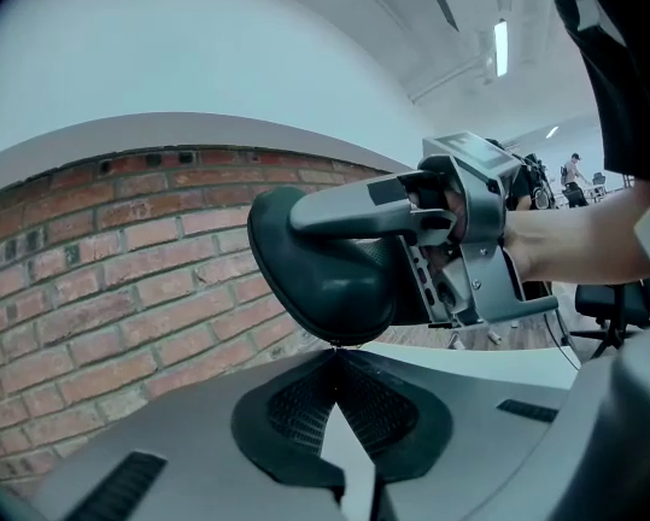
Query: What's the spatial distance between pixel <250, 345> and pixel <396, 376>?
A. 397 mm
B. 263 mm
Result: A. 397 mm
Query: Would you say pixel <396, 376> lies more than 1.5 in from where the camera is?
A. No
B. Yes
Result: B. Yes
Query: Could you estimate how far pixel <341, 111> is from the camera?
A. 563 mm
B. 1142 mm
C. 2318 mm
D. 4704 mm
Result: A. 563 mm
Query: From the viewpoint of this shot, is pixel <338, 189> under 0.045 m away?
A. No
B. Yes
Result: A. No
